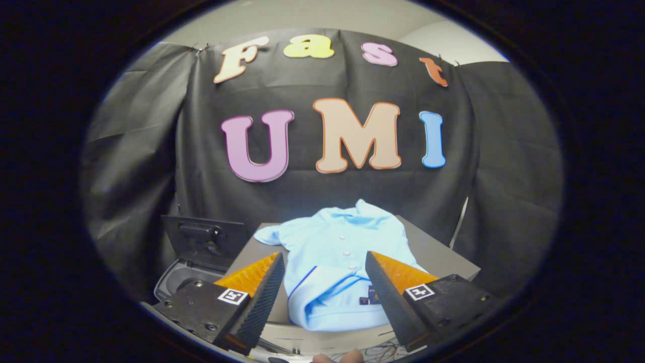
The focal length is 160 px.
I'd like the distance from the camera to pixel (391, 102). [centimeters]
52.3
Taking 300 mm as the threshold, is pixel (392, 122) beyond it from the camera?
yes
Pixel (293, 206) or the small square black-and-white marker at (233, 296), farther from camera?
pixel (293, 206)
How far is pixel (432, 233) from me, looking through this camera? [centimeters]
70.8
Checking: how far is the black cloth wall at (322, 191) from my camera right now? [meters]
0.598
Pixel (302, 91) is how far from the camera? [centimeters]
49.4
